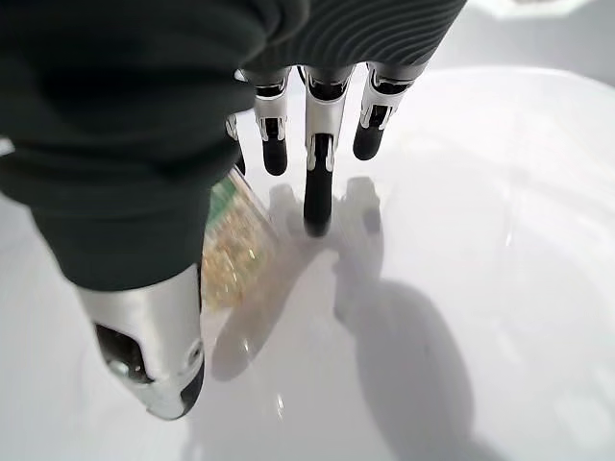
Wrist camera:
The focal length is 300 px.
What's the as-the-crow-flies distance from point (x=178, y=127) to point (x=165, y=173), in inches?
0.3 inches

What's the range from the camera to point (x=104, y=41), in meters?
0.042 meters

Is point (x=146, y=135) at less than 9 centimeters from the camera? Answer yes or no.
yes

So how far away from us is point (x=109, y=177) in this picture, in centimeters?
4.9 centimeters

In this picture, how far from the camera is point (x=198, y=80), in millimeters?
50 millimeters

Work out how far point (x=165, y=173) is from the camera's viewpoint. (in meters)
0.054 meters

